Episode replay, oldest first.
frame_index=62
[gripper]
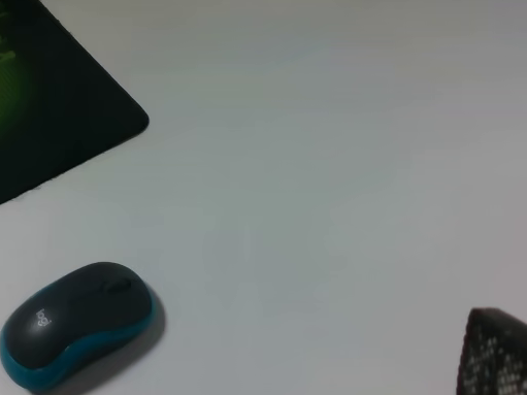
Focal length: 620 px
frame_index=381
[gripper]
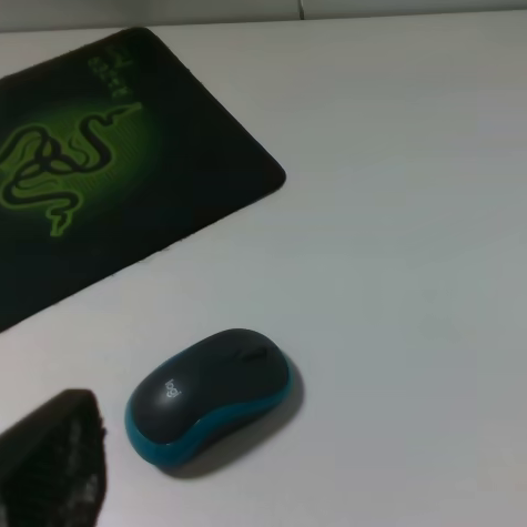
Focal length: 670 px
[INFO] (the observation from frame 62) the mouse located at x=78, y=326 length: 3.8 in
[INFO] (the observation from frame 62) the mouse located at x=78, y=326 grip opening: 2.2 in
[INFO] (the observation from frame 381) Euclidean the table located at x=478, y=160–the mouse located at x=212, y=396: 11.0 in
